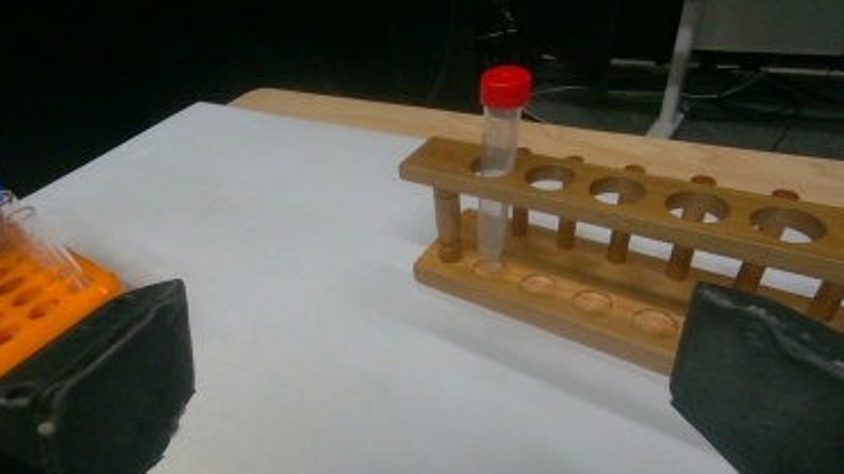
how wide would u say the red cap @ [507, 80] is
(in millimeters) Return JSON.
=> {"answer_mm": 20}
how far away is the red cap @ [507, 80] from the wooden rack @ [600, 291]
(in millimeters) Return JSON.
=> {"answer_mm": 126}
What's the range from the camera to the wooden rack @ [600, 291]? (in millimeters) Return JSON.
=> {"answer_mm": 264}
